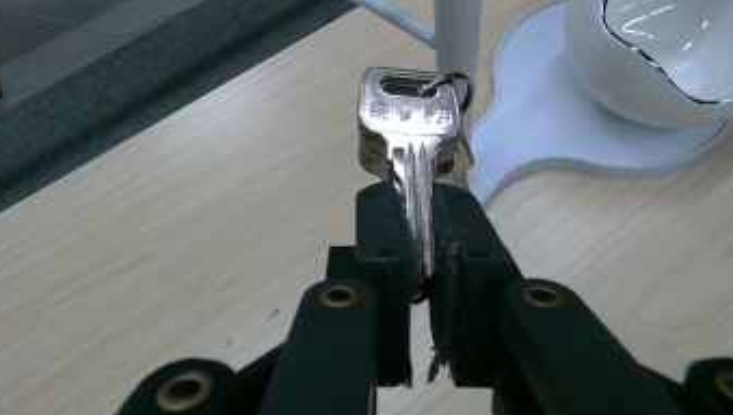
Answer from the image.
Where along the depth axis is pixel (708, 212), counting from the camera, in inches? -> 11.9
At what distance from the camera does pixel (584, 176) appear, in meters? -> 0.326
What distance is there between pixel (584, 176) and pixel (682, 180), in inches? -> 2.5
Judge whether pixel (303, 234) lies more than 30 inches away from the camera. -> no
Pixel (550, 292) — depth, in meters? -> 0.072
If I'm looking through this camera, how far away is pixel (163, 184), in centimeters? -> 37.7
